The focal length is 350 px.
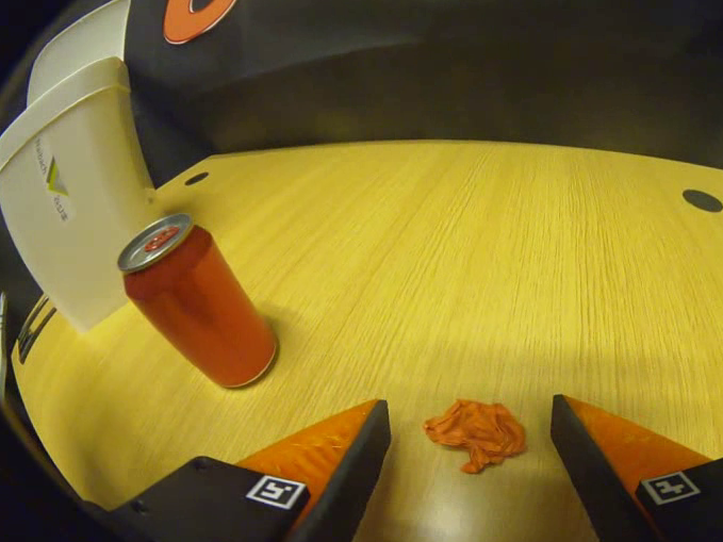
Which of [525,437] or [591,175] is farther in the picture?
[591,175]

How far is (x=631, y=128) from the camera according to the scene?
337mm

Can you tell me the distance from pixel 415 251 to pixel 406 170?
0.191 meters

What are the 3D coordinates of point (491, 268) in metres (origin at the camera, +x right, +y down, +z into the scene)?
(0.102, -0.002, 0.256)

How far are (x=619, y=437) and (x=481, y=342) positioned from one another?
12.4 centimetres

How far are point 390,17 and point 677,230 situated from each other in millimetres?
483

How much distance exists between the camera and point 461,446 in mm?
154

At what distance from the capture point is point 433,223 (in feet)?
1.063

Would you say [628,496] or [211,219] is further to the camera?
[211,219]

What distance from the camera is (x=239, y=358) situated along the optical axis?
206 millimetres

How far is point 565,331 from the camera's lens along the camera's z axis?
192 mm

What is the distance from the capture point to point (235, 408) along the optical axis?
212 mm

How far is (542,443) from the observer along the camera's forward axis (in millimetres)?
141

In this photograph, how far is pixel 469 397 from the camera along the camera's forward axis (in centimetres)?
17.8

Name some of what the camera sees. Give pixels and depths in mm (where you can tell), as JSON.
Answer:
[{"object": "can", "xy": [197, 310], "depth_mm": 176}, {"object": "table", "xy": [532, 256], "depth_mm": 255}, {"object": "bin", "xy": [68, 202]}, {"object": "paper", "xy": [475, 433], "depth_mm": 154}]

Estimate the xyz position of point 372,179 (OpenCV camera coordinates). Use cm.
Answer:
(0.9, -13.4, 43.3)

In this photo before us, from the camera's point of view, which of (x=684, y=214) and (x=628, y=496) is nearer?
(x=628, y=496)

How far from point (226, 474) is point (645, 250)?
13.39 inches
